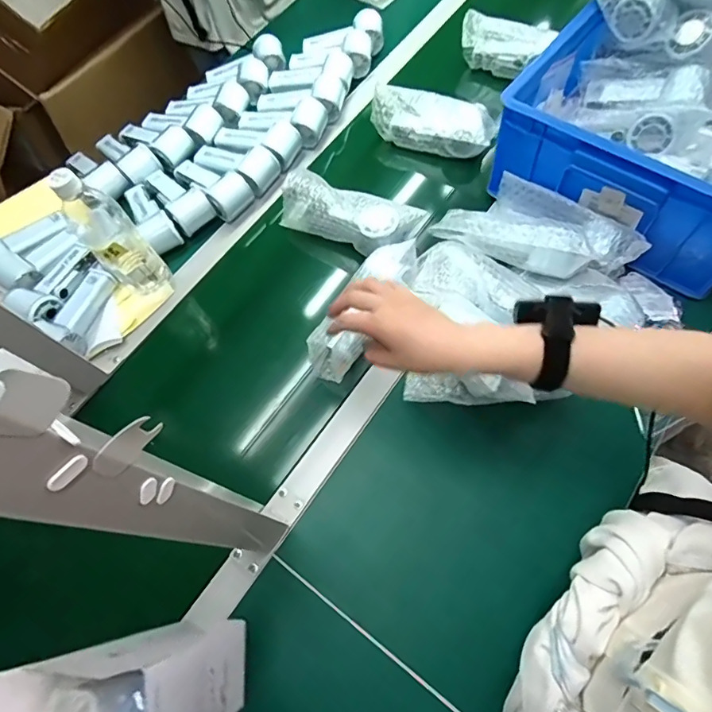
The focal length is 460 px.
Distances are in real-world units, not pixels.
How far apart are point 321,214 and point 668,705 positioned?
61.8cm

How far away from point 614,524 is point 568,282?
0.983 ft

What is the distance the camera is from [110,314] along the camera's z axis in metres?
0.691

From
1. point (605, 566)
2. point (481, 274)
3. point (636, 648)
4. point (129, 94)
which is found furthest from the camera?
point (129, 94)

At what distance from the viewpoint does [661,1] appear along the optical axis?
1.917 feet

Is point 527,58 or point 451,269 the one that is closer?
point 451,269

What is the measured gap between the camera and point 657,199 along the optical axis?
20.83 inches

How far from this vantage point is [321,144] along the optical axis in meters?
0.810

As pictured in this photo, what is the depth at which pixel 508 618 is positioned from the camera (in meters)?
0.531

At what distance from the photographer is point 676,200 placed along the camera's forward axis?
20.29 inches

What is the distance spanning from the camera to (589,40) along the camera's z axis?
667 millimetres

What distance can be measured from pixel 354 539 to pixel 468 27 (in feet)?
2.816

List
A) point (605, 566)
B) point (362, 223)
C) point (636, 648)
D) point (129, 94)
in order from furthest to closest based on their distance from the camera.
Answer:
point (129, 94) → point (362, 223) → point (605, 566) → point (636, 648)

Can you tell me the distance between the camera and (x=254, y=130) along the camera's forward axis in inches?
31.21

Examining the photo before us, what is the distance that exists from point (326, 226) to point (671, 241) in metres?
0.453

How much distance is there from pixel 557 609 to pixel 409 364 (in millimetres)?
238

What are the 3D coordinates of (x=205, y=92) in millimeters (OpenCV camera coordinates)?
(-274, -479, 839)

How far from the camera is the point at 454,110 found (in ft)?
2.410

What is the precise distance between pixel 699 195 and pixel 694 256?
13.9cm

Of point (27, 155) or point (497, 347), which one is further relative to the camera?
point (27, 155)

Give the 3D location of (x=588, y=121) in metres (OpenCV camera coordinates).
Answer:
(0.322, -0.324, 0.640)

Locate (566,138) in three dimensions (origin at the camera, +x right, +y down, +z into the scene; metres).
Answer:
(0.251, -0.260, 0.552)

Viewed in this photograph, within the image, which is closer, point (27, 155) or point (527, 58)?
point (527, 58)
